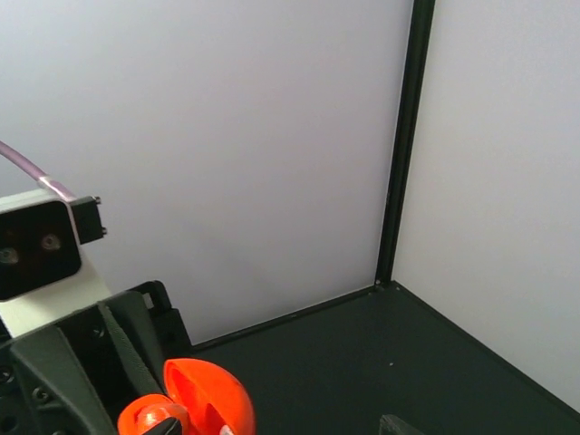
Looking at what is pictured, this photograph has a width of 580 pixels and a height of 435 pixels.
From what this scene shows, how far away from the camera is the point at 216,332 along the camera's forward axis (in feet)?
2.690

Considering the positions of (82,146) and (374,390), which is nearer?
(82,146)

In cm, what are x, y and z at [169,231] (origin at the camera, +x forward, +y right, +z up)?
(68.4, -21.2, -2.5)

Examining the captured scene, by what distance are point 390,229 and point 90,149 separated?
0.660m

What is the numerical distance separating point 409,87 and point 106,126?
1.896ft

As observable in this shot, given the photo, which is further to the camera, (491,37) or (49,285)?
(491,37)

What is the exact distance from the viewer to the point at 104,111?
56.3 cm

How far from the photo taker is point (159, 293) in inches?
7.77

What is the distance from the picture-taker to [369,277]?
3.268 feet

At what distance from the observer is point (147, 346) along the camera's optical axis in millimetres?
148

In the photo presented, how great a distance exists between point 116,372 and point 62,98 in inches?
19.70

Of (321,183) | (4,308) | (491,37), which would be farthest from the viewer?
(321,183)

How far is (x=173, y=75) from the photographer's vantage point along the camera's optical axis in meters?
0.592

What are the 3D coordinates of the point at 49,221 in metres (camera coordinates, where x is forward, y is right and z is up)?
(0.154, -0.098, -0.002)

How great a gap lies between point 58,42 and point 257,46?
0.293 meters

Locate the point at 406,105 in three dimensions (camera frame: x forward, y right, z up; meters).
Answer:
(0.819, 0.239, 0.230)

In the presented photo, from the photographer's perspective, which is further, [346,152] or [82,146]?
[346,152]

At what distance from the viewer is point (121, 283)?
2.214ft

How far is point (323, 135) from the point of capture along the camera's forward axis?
0.769 meters

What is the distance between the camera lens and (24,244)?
0.487ft

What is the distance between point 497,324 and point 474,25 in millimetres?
535

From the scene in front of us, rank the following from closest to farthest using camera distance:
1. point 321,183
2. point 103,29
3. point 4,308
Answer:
point 4,308 → point 103,29 → point 321,183

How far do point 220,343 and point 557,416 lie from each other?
578 millimetres
